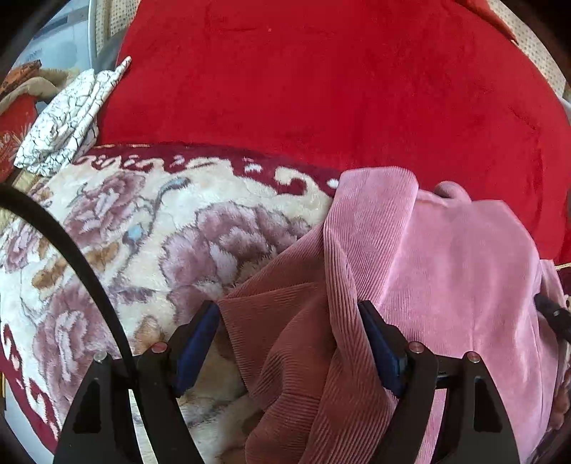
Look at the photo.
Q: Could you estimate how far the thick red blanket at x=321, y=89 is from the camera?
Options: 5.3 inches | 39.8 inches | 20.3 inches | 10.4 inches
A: 10.4 inches
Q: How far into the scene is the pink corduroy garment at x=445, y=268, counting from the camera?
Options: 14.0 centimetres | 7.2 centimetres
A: 14.0 centimetres
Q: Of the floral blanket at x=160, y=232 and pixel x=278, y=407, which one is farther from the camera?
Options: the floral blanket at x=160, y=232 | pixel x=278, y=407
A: the floral blanket at x=160, y=232
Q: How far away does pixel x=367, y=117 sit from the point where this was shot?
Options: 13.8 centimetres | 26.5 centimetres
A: 26.5 centimetres
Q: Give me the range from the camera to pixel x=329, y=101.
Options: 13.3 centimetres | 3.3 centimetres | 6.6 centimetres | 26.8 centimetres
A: 26.8 centimetres
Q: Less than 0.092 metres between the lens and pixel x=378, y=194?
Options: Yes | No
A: No
